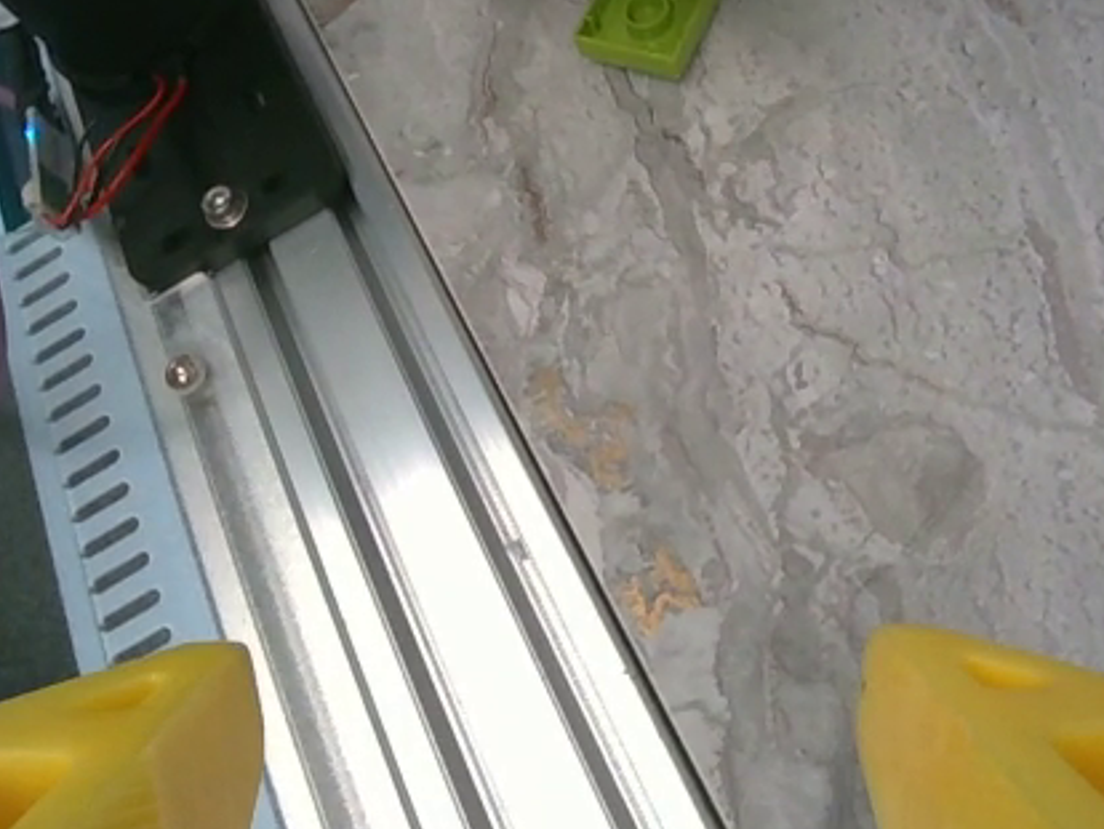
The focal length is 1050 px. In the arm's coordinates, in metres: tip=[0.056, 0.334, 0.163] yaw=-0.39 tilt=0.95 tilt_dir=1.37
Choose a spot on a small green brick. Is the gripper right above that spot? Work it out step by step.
Small green brick: pixel (644, 22)
Going straight down, the gripper lands at: (743, 767)
Error right in the picture: about -0.005 m
Error up in the picture: about 0.191 m
Picture right, in the arm's axes = (cos(yaw), sin(yaw)) = (cos(-0.39), sin(-0.39)) = (0.925, -0.380)
Picture up, in the arm's axes = (-sin(yaw), cos(yaw)) = (0.380, 0.925)
Move = error right * picture right + error up * picture up = -0.005 * (0.925, -0.380) + 0.191 * (0.380, 0.925) = (0.068, 0.179) m
Goal = tip + move = (0.056, 0.334) + (0.068, 0.179) = (0.124, 0.513) m
Distance to move = sqrt(0.068^2 + 0.179^2) = 0.191 m
Lined up (within 0.02 m)? 0.191 >= 0.02, so no
